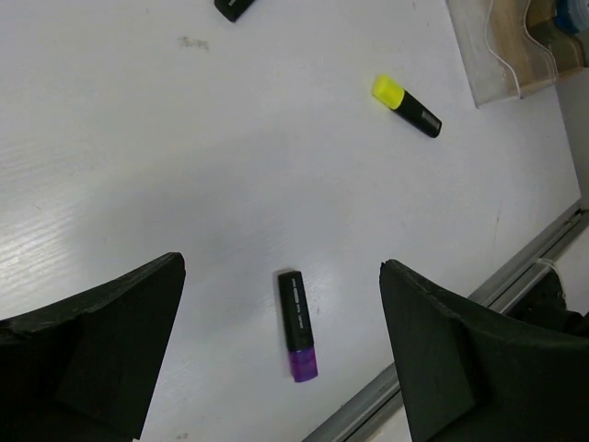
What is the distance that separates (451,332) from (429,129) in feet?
1.300

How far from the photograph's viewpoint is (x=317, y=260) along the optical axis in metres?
0.368

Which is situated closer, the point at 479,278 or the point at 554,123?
the point at 479,278

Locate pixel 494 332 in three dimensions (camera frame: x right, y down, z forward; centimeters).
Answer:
(4.0, 2.2, 7.2)

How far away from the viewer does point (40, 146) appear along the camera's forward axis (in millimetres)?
259

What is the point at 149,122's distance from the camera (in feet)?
0.963

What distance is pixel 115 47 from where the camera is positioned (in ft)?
0.924

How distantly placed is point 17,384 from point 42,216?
241mm

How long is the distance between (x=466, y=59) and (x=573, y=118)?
26.4cm

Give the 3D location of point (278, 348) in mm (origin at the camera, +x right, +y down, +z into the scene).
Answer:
(-16, 120, 348)

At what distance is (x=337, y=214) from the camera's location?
380mm

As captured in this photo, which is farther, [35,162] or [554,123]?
[554,123]

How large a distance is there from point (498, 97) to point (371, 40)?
7.66 inches

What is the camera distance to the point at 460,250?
47.2cm

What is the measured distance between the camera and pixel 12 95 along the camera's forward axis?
25.1cm

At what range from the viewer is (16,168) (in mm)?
252

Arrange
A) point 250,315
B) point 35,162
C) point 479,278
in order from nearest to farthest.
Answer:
point 35,162, point 250,315, point 479,278
